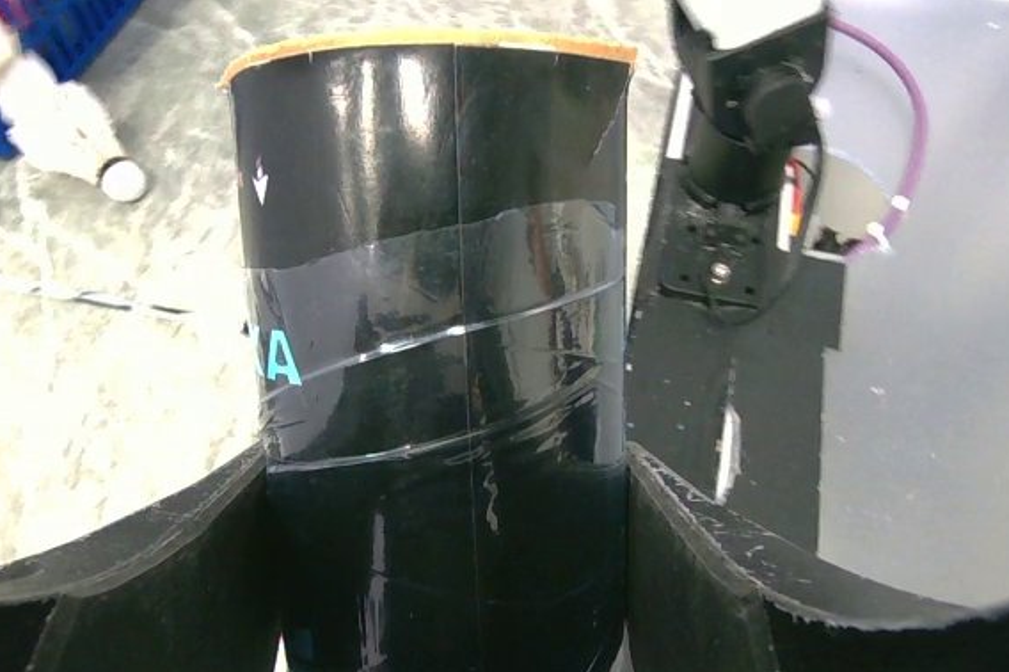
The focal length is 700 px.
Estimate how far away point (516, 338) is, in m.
0.095
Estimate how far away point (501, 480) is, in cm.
9.8
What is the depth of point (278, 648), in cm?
7.7
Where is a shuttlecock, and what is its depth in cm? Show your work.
Location: (61, 130)
Endpoints: (39, 167), (100, 106)
Size in the image = sqrt((100 - 39)**2 + (167 - 106)**2) = 86 px
Real size ~ 6.1 cm
Depth = focal length * real size / size in the image = 700 * 6.1 / 86 = 49.7 cm
